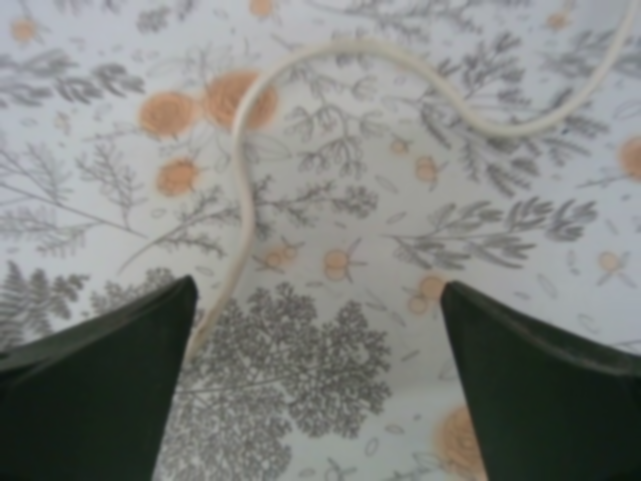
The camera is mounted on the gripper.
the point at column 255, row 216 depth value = 19.7 centimetres
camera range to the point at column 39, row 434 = 6.9 centimetres
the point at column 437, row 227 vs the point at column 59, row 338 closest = the point at column 59, row 338
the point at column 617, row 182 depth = 20.6 centimetres
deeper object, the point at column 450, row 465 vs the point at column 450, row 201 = the point at column 450, row 201
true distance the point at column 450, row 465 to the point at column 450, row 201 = 12.1 centimetres
